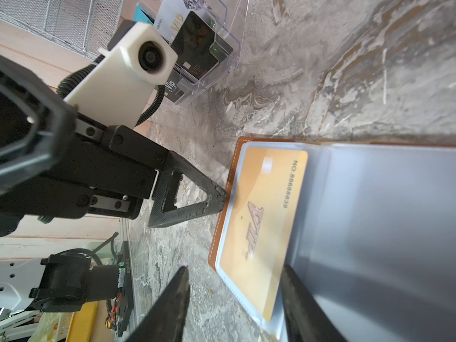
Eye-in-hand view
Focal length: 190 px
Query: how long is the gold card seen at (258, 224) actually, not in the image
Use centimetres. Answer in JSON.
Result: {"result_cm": 8.7}
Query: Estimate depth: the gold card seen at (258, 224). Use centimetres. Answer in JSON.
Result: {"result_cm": 12.1}
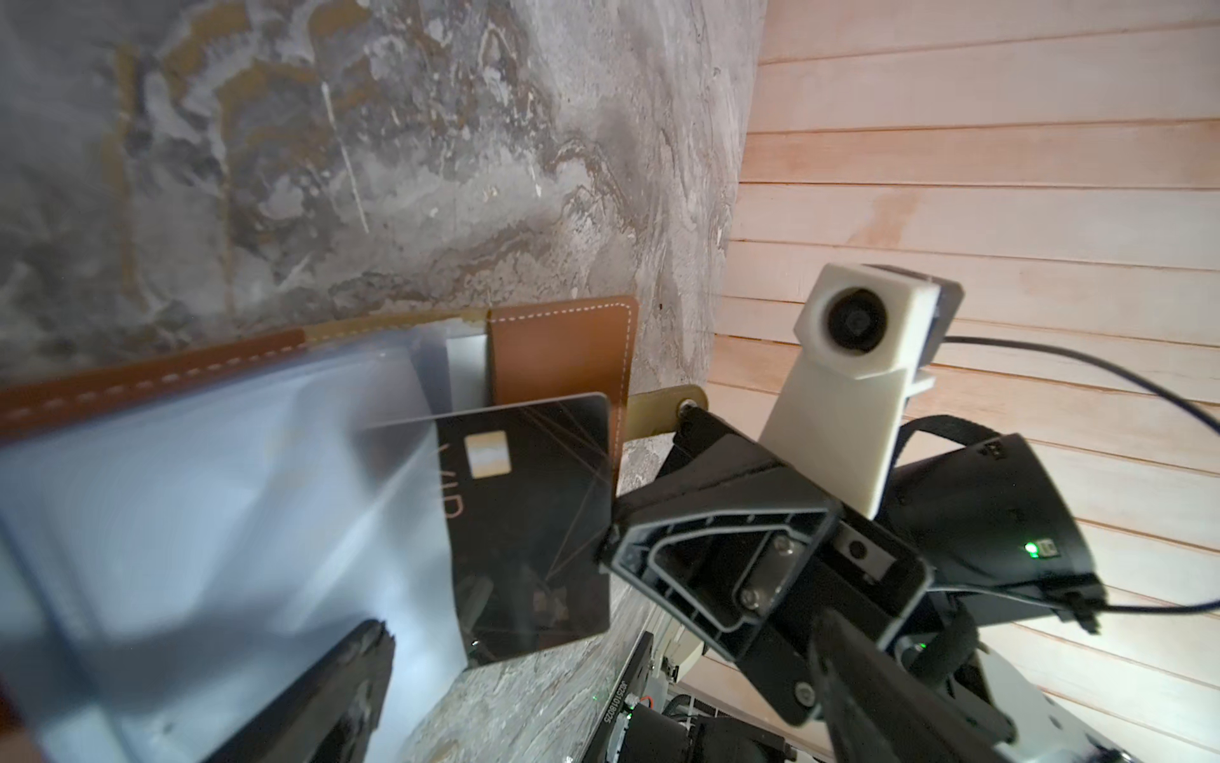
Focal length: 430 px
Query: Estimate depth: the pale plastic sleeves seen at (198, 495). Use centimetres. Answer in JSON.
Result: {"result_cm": 6.6}
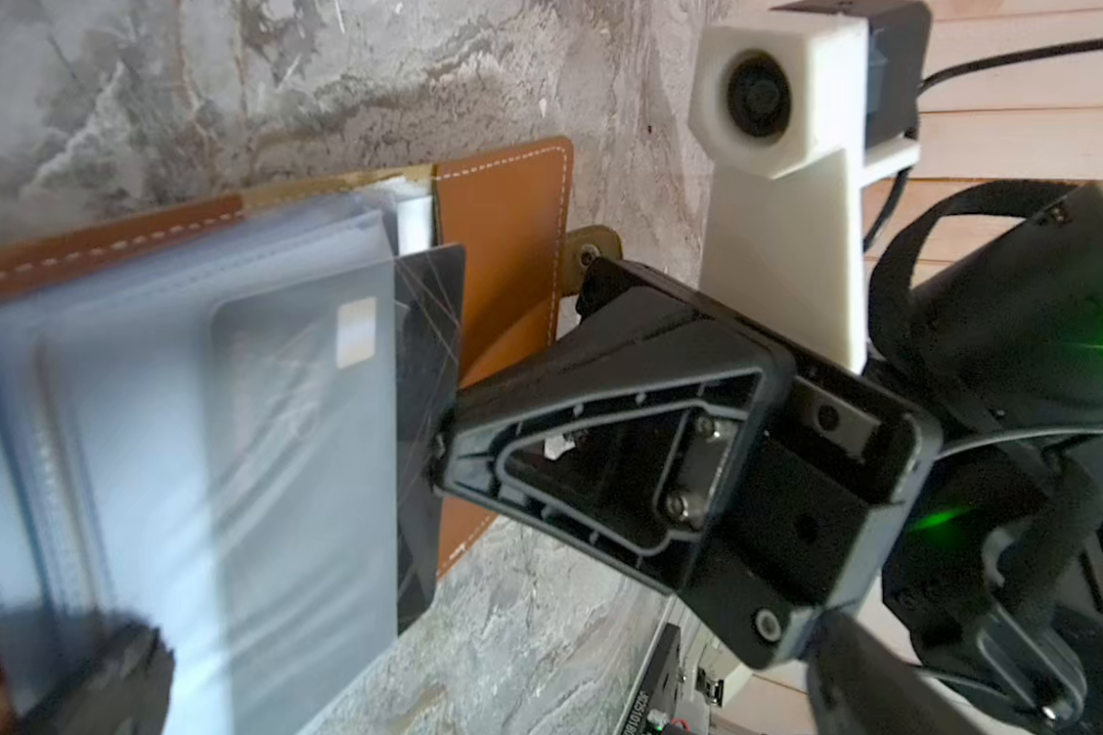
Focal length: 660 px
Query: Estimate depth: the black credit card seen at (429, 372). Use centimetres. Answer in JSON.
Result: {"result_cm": 13.8}
